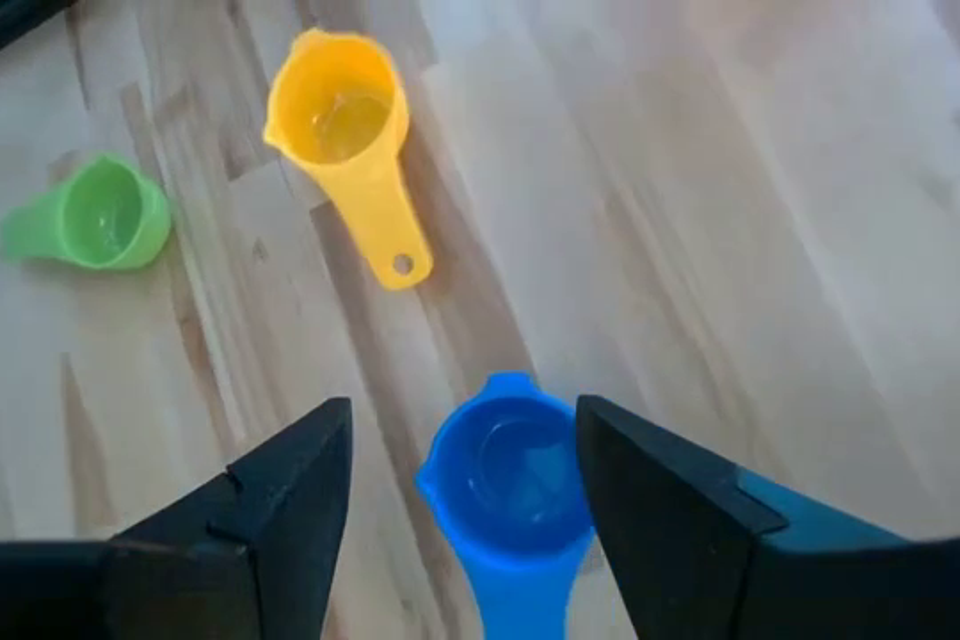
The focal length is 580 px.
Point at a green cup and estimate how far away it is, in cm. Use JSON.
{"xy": [95, 223], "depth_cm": 35.9}
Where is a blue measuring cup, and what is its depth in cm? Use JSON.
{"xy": [498, 477], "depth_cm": 28.7}
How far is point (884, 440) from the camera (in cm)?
24.5
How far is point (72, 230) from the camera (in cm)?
35.0
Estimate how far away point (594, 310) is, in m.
0.28
